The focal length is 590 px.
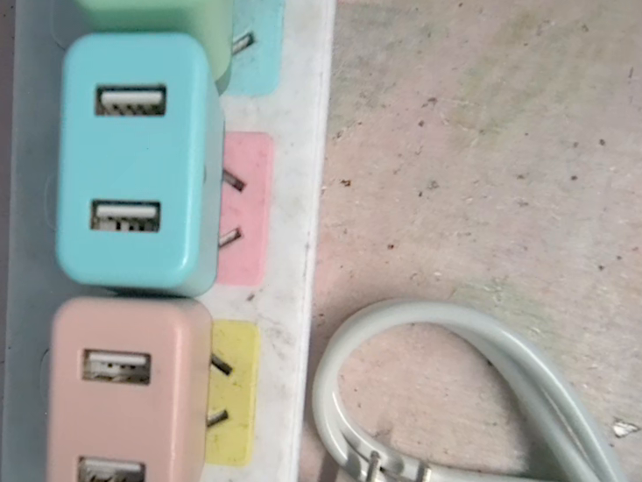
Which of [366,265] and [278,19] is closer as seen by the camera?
[278,19]

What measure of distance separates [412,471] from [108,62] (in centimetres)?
13.0

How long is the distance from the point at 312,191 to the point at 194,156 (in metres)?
0.051

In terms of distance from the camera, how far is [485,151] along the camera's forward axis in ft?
0.603

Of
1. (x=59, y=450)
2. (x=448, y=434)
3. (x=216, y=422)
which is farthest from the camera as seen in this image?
(x=448, y=434)

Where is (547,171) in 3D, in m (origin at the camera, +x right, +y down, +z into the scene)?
(0.058, -0.015, 0.185)

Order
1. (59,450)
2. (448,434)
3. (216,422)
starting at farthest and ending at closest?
(448,434) > (216,422) > (59,450)

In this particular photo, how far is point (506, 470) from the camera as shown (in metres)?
0.179

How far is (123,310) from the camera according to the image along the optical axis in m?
0.097

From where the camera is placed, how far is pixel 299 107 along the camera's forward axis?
148 millimetres

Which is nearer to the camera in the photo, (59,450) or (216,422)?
(59,450)

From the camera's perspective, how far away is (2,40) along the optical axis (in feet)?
0.567

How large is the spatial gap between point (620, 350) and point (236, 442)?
0.109m

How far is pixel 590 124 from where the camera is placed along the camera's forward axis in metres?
0.187

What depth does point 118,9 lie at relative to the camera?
9.9cm

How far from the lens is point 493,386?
0.590 ft

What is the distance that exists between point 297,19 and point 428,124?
5.1cm

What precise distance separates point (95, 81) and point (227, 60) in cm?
3.6

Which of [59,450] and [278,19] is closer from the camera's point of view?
[59,450]

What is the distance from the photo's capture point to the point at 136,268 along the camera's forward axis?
3.82 inches

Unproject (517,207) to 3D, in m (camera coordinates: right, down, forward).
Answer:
(0.050, -0.007, 0.184)

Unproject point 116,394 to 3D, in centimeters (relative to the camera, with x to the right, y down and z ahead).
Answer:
(-3.5, 2.5, 9.5)
